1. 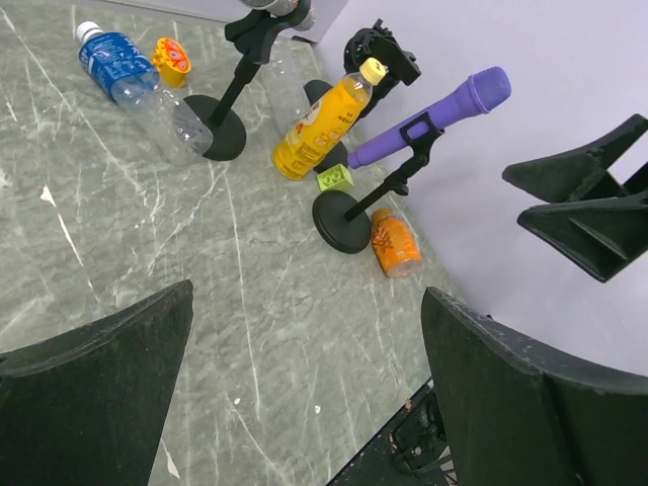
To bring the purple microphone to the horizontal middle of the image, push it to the left.
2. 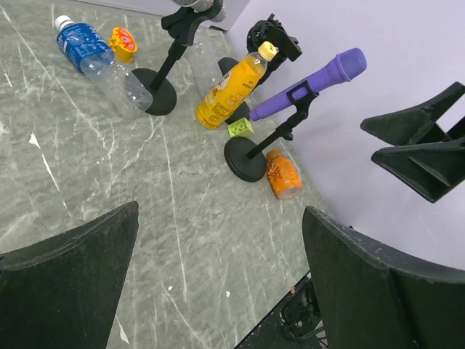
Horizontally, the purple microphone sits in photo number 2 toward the right.
